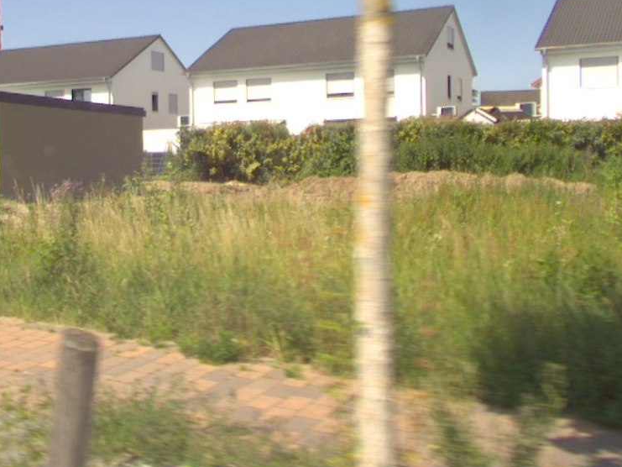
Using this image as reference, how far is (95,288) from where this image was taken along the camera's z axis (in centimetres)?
709

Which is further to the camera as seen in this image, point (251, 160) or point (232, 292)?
point (251, 160)

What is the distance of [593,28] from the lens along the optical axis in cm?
4275

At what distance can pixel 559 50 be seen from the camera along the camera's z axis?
4162cm

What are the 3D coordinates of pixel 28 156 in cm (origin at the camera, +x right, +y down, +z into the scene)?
(-737, -188, 2072)

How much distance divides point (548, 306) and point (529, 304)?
14 centimetres

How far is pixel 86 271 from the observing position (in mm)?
7437

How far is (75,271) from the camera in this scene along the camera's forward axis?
736 centimetres

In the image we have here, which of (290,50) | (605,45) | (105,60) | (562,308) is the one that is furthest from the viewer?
(105,60)

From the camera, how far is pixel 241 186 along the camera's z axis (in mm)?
31493

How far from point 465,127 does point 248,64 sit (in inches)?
780

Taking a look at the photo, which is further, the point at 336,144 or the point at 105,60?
the point at 105,60

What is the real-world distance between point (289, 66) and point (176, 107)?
54.0ft

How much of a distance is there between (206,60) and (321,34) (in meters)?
7.11

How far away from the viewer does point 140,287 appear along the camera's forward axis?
279 inches

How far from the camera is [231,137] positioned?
34864 mm

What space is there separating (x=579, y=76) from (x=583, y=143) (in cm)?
1302

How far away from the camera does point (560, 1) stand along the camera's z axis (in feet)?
156

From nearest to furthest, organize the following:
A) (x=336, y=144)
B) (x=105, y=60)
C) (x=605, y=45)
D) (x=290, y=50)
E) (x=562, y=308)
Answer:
(x=562, y=308)
(x=336, y=144)
(x=605, y=45)
(x=290, y=50)
(x=105, y=60)

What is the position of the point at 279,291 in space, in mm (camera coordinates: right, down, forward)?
(-275, 458, 6910)

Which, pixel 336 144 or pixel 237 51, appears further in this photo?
pixel 237 51

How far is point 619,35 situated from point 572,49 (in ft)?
6.81

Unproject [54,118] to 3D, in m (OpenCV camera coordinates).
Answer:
(-6.99, -3.01, 21.72)
